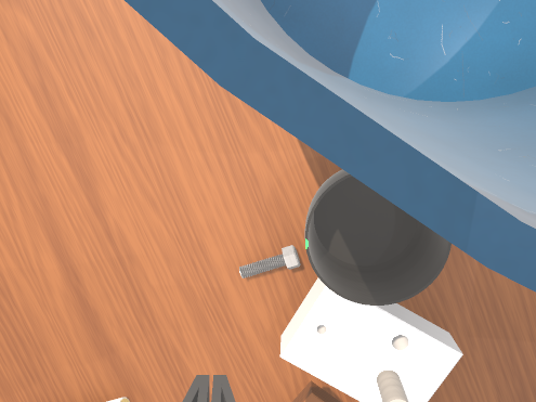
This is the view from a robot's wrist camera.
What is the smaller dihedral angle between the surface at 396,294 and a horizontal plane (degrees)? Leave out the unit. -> 88
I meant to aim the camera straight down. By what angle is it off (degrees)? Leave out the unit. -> 14
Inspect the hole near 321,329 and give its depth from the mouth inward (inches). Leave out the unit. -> 0.3
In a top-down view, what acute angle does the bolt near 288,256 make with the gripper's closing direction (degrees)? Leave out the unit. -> 20
